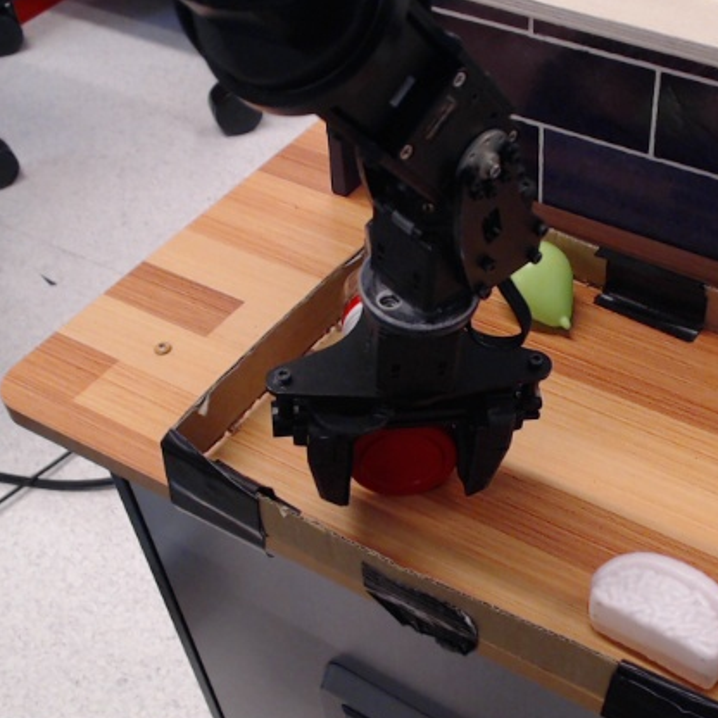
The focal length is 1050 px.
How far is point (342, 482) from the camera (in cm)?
39.8
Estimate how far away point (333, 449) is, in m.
0.379
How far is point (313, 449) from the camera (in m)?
0.376
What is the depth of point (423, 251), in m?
0.309
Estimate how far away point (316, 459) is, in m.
0.382
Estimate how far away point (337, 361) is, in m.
0.373
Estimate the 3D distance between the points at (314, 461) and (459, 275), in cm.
10.0
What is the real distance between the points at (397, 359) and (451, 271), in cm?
4.5
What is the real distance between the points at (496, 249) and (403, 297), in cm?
3.6
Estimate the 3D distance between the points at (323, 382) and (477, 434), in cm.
6.3
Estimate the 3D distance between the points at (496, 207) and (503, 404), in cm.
10.8
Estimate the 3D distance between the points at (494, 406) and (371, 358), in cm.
5.0
